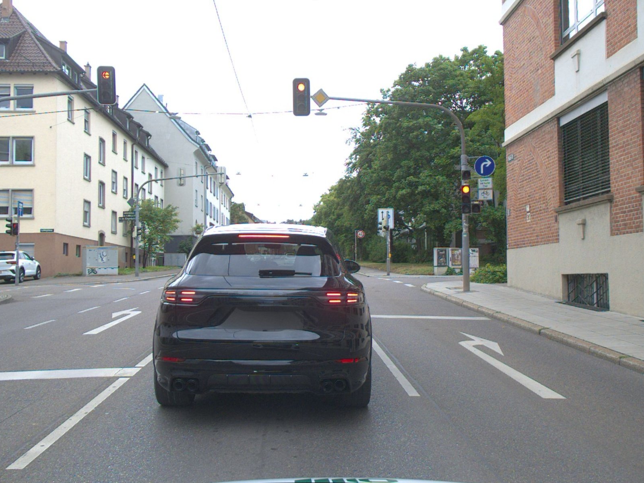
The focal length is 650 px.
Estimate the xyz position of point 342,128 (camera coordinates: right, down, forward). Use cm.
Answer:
(173, -929, 5584)

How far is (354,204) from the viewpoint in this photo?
55.7m

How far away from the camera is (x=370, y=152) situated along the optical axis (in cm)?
5148

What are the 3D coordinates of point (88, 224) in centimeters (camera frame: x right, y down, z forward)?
(-1539, -107, 4264)

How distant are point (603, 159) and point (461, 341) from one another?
646 cm

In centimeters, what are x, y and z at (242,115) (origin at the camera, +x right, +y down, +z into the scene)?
(-343, -515, 2781)

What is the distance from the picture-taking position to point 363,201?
51.7 metres

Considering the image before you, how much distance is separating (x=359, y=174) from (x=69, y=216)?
937 inches

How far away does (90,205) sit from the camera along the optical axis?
1685 inches

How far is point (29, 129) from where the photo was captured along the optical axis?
121 feet

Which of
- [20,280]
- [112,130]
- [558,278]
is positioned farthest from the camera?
[112,130]

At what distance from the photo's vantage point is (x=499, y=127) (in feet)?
80.0

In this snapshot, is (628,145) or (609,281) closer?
(628,145)

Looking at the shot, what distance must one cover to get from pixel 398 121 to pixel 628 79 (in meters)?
31.3

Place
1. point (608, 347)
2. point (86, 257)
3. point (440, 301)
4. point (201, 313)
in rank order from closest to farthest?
point (201, 313) < point (608, 347) < point (440, 301) < point (86, 257)

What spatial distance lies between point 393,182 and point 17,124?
76.9 feet

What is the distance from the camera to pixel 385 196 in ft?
145

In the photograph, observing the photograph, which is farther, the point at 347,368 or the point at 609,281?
the point at 609,281

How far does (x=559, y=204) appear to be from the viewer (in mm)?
16340

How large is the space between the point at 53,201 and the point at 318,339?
1378 inches

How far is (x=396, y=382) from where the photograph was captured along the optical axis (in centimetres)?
712

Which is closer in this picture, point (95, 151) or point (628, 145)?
point (628, 145)

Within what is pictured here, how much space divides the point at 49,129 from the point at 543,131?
1151 inches
